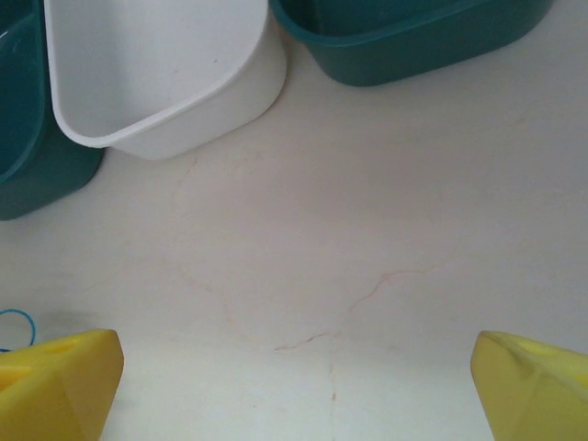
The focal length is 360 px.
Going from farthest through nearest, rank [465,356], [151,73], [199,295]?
[151,73] > [199,295] > [465,356]

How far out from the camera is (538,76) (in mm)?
204

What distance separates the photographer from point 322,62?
217 millimetres

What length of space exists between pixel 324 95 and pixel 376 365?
0.576 ft

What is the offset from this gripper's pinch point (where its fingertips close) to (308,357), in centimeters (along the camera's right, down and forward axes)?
(0.8, 4.9, 12.4)

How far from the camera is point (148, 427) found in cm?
24.5

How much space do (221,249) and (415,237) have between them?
12.8 cm

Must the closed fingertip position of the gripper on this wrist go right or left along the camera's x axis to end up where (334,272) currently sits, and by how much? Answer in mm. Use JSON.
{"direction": "right", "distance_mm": 25}

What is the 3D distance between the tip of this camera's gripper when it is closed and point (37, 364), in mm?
57

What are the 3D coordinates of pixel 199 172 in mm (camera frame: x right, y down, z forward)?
(-69, -36, 271)

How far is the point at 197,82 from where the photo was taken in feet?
0.938

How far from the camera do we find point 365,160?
0.229 metres

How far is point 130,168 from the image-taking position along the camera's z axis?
29.5cm

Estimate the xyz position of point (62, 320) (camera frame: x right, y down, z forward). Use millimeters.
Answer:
(-186, 81, 290)

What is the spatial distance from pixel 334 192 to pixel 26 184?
0.224 meters

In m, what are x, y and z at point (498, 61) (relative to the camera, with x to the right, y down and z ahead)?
(0.123, -0.095, 0.213)

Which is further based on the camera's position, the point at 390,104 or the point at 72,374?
the point at 390,104

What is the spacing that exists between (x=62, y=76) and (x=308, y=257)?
0.215 metres

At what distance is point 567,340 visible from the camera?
177 mm

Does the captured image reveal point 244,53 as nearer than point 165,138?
Yes

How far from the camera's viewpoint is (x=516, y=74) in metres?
0.208

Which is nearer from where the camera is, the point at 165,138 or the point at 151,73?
the point at 165,138

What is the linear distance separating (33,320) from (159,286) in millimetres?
130

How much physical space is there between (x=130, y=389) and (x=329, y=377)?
14.7 cm

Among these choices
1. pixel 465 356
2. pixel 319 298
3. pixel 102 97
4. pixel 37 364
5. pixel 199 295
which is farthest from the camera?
pixel 102 97

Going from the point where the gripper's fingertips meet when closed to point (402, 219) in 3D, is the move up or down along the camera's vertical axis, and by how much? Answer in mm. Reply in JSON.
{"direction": "up", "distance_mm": 34}

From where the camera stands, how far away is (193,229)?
26.3 cm
